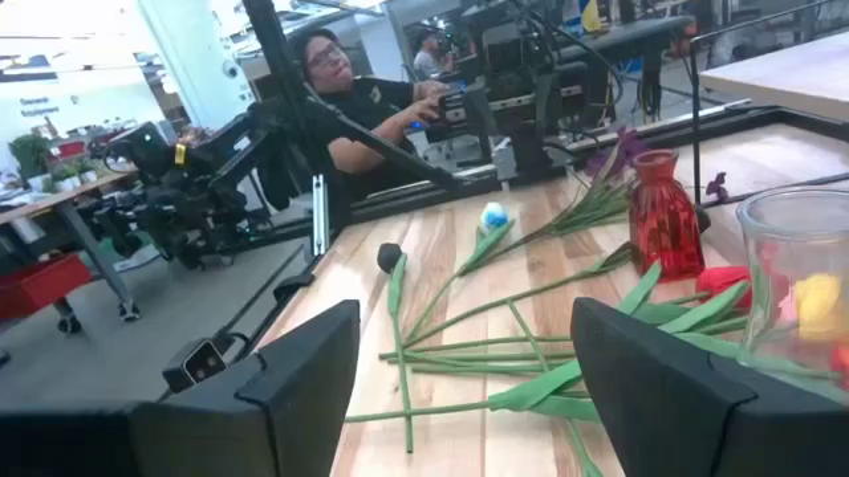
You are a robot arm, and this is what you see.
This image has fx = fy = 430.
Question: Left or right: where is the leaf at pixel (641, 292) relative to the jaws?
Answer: Right

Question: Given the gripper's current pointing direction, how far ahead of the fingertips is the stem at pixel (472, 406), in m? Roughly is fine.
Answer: Roughly 0.16 m

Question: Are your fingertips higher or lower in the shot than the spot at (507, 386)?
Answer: Higher

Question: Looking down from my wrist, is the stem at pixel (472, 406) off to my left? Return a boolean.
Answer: False

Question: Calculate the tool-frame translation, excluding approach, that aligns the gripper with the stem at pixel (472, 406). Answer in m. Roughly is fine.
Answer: 0.02 m to the right; 0.17 m down

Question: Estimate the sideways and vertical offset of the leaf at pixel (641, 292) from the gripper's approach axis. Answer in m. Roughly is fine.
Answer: 0.16 m to the right; 0.10 m down

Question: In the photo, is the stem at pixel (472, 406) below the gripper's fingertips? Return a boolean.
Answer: True

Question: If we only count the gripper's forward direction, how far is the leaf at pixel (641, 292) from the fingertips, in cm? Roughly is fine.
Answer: Roughly 21 cm

